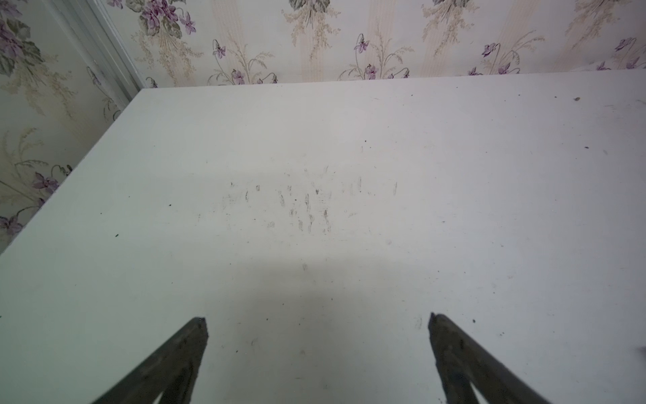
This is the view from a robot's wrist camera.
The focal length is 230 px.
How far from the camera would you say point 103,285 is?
18.5 cm.
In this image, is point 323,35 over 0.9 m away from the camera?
No.
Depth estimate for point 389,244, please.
19.7 cm.
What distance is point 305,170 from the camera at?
25.4 cm.
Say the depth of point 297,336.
15.8 cm.
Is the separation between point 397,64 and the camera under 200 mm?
No.
